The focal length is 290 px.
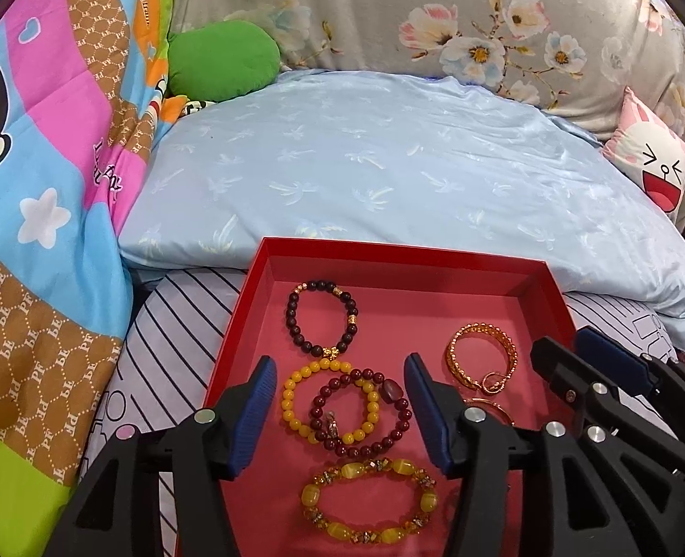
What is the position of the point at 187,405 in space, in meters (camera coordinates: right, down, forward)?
(-0.108, 0.089, 0.166)

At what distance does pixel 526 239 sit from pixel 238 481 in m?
0.314

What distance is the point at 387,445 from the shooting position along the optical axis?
15.3 cm

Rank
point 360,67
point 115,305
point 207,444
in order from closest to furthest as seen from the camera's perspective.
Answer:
point 207,444 → point 115,305 → point 360,67

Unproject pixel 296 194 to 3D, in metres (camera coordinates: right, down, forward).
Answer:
(-0.045, -0.081, 0.267)

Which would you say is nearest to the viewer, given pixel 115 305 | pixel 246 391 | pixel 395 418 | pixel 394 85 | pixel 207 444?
pixel 207 444

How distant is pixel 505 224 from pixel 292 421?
0.860 ft

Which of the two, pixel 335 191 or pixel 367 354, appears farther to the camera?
pixel 335 191

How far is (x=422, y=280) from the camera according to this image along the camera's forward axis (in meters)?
0.228

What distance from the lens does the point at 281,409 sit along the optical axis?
17.0cm

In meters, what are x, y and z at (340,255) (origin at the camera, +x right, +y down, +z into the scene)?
(-0.001, -0.017, 0.217)

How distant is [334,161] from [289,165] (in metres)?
0.053

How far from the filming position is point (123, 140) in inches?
11.17

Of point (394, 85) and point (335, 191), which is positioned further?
point (394, 85)

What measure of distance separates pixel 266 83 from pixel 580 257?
805mm

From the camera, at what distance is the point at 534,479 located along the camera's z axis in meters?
0.051

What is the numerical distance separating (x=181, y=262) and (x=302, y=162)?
0.578ft

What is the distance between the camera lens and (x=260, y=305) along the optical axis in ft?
0.682

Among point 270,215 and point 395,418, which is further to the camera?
point 270,215

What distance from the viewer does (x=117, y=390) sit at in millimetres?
163

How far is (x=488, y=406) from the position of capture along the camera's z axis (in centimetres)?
16.9

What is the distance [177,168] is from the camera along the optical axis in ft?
1.023

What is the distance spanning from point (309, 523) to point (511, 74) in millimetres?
1124
